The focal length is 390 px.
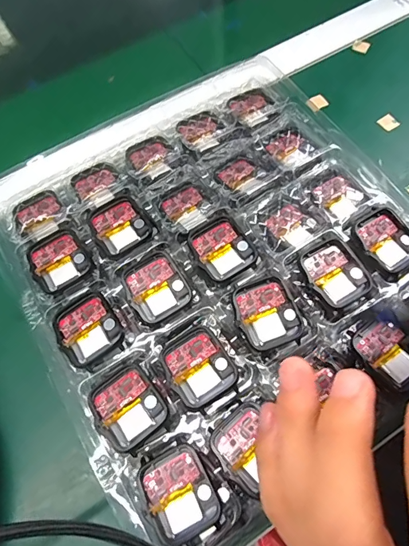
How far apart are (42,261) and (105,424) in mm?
120

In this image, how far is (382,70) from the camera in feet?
1.257

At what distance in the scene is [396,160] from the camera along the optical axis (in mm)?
343

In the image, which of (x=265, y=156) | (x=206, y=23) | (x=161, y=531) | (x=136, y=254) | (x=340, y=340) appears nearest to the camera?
(x=161, y=531)

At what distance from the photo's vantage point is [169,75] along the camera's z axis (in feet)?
1.290

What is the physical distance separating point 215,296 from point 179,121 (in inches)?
6.28

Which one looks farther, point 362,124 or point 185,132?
point 362,124

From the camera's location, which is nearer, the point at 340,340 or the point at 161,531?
the point at 161,531

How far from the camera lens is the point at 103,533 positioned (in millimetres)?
165

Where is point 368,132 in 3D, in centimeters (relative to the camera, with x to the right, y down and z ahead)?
(15.1, -12.9, 35.8)

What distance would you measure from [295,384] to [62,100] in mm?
391

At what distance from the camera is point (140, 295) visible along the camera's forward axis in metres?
0.258

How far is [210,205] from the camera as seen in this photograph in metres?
0.288

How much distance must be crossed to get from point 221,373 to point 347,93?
11.88 inches

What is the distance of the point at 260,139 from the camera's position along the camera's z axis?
31.1cm

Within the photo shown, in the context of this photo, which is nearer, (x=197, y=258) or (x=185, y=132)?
(x=197, y=258)

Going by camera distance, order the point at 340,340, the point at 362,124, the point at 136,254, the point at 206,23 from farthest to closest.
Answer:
the point at 206,23, the point at 362,124, the point at 136,254, the point at 340,340

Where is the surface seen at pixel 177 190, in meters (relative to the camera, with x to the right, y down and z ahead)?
(-0.021, -0.064, 0.298)

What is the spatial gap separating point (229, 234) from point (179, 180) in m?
0.064

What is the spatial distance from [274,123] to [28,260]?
0.216 meters

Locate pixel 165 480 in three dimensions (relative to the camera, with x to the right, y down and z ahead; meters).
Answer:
(-0.022, 0.115, 0.216)

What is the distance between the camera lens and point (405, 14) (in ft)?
1.388

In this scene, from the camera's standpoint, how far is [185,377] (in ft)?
0.767
